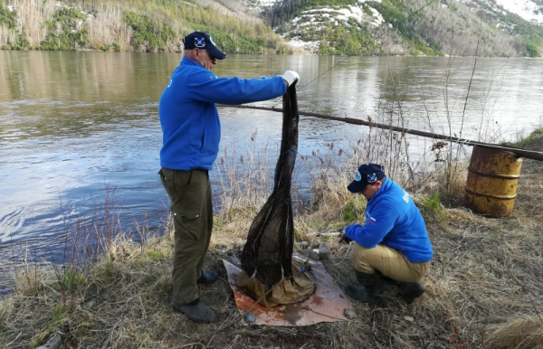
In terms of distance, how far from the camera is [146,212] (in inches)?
262

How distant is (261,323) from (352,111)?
14223mm

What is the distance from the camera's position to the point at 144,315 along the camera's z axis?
10.1 ft

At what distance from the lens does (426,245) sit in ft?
10.9

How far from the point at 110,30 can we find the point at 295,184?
7072 cm

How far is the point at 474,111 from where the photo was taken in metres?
17.2

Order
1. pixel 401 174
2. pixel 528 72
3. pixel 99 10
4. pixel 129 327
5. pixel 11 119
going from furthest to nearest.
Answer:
1. pixel 99 10
2. pixel 528 72
3. pixel 11 119
4. pixel 401 174
5. pixel 129 327

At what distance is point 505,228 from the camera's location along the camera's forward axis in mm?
4996

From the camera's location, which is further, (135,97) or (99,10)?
(99,10)

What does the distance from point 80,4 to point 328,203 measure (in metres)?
85.1

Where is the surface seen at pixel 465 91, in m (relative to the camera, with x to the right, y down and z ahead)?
(11.72, -5.00, 23.34)

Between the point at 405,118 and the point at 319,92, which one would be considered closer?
the point at 405,118

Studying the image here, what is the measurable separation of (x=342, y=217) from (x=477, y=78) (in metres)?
31.4

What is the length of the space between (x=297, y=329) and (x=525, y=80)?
1474 inches

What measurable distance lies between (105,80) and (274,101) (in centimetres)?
1412

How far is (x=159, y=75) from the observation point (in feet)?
91.9

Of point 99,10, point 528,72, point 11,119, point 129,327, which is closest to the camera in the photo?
point 129,327

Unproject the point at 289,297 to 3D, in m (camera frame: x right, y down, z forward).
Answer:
(0.16, 1.09, 3.40)

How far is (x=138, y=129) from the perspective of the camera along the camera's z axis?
13.2 metres

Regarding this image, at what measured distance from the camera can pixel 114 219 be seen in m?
6.52

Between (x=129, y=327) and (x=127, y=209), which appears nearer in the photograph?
(x=129, y=327)

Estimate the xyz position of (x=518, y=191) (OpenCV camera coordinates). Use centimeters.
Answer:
(405, 28, 635)

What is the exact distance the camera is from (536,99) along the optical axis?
21453mm
